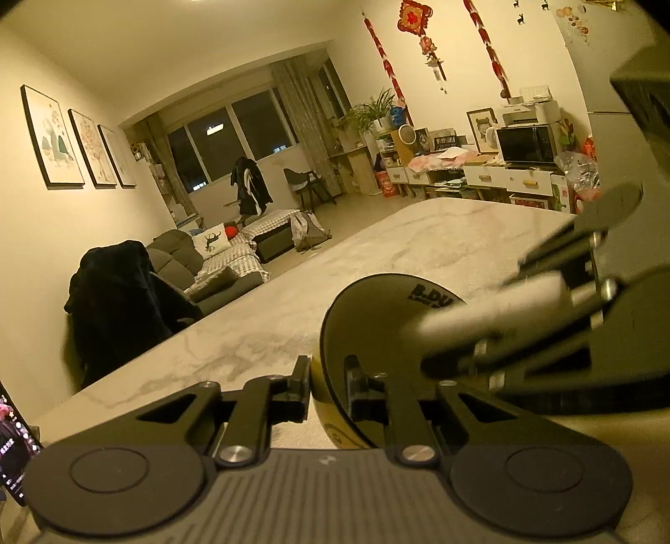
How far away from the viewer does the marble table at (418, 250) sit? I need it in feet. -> 1.4
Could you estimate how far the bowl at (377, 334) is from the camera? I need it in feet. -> 0.6
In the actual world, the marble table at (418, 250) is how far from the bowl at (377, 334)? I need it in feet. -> 1.0
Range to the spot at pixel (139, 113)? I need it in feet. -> 10.1
